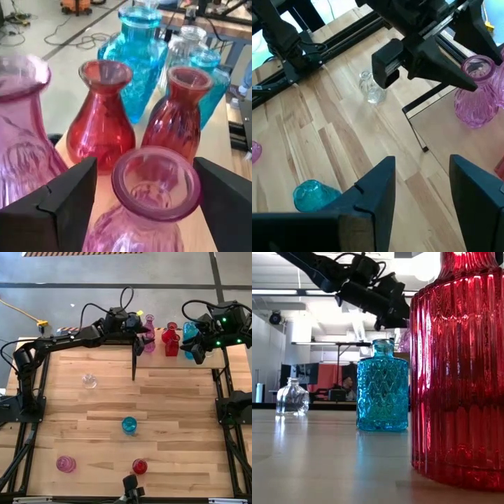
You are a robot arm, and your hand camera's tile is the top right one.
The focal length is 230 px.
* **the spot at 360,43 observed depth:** 29 in
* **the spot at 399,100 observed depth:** 23 in
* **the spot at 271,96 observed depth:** 30 in
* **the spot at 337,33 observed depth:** 31 in
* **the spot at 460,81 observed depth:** 9 in
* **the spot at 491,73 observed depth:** 9 in
